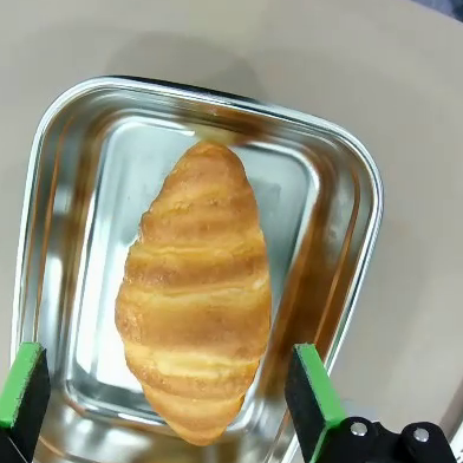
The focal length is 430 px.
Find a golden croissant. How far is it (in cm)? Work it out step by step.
Pixel: (195, 300)
Edge pixels: (125, 274), (270, 310)
Apparent size = √((270 - 125)² + (310 - 274)²) = 149 px
Physical size ≈ 6.1 cm
Distance = focal length · physical size / apparent size = 430 · 6.1 / 149 = 17.6 cm
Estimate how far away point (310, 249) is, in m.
0.193
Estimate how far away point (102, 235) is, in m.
0.206
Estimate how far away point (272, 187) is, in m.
0.192
